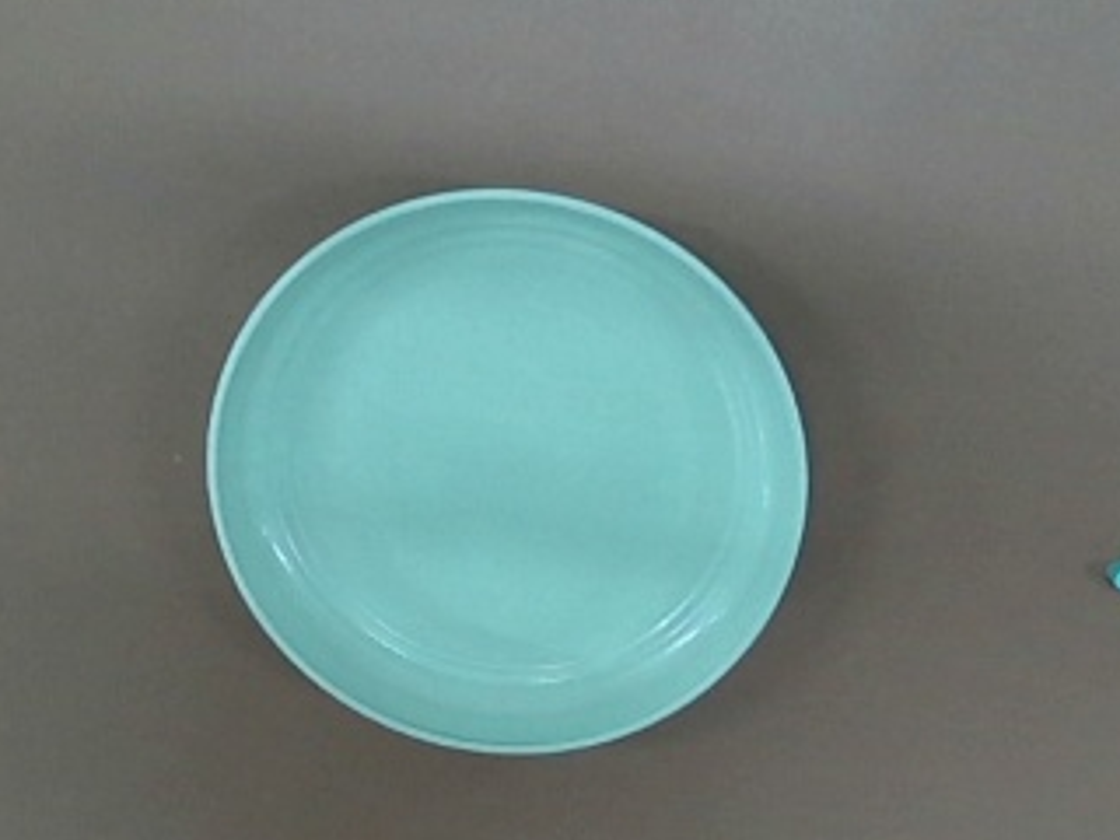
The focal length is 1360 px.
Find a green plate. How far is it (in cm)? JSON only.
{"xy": [509, 453], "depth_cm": 46.1}
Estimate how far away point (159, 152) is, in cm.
43.8
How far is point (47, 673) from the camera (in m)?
0.51
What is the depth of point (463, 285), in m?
0.44
